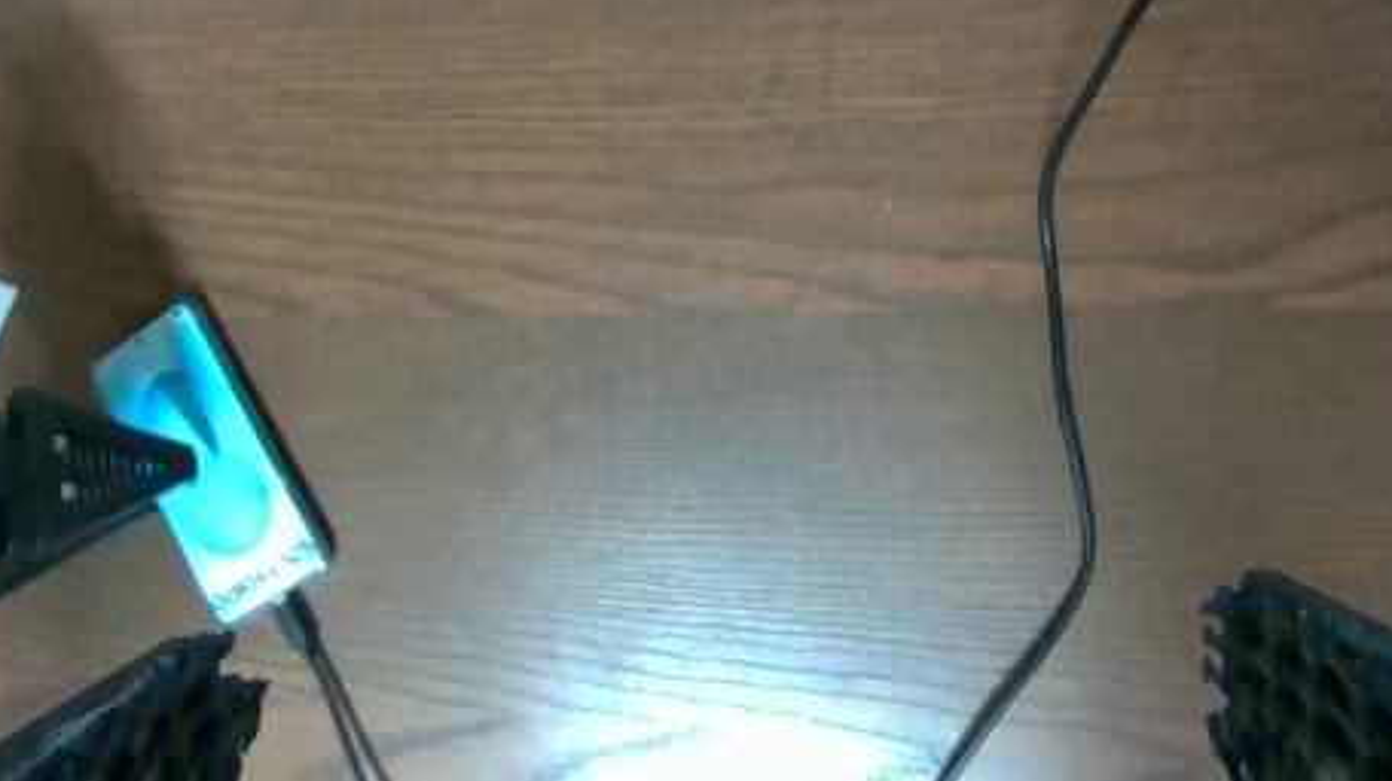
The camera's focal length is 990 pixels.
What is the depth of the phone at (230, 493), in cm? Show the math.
True span ≈ 14.5 cm
Edges: (145, 327), (283, 596)
Apparent span = √((283 - 145)² + (596 - 327)²) = 302 px
Depth = focal length × true span / apparent span = 990 × 14.5 / 302 = 47.5 cm
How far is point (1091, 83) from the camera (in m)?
0.39
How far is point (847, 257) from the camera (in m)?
0.41
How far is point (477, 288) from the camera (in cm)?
44.6
